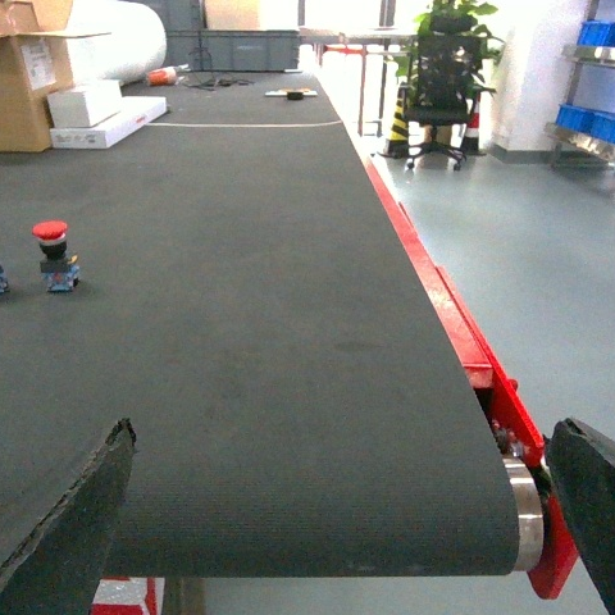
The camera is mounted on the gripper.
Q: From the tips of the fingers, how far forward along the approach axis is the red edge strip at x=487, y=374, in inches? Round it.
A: About 13 inches
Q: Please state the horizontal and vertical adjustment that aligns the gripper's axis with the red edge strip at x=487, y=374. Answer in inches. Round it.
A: 7 inches to the right and 9 inches down
